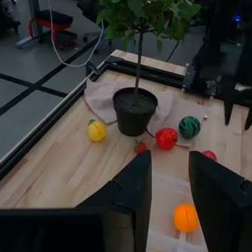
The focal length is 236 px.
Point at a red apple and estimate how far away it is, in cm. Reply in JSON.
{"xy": [166, 138], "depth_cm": 61.5}
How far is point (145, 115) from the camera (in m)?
0.606
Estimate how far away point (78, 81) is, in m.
2.310
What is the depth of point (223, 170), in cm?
8.3
